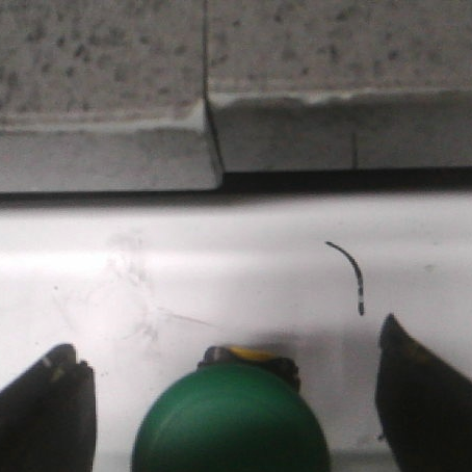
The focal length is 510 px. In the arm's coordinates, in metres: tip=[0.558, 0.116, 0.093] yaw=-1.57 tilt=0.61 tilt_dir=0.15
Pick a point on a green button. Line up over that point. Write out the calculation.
Green button: pixel (231, 443)
Going straight down, the gripper lands at: (235, 378)
Error right in the picture ~ 0.000 m
Error up in the picture ~ -0.011 m
Picture right, in the arm's axes = (cos(yaw), sin(yaw)) = (cos(-1.57), sin(-1.57)) = (0.001, -1.000)
Picture up, in the arm's axes = (-sin(yaw), cos(yaw)) = (1.000, 0.001)
Move = error right * picture right + error up * picture up = 0.000 * (0.001, -1.000) + (-0.011) * (1.000, 0.001) = (-0.011, 0.000) m
Goal = tip + move = (0.558, 0.116) + (-0.011, 0.000) = (0.547, 0.116) m
Distance to move = sqrt((-0.011)**2 + 0.000**2) = 0.011 m
Lined up to begin with (within 0.02 m)? 0.011 < 0.02, so yes
